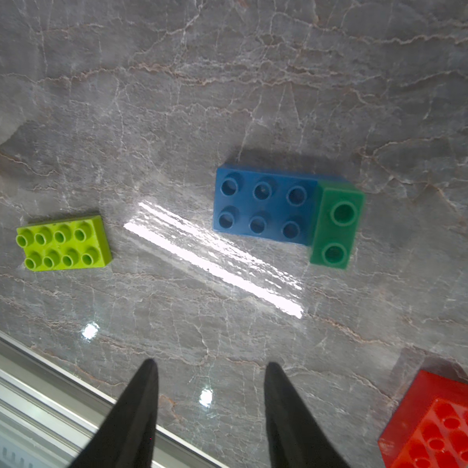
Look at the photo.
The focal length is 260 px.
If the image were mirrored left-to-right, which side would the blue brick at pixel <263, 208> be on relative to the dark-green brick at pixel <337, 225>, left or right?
Right.

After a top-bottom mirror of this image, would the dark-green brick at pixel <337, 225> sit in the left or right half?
Right.

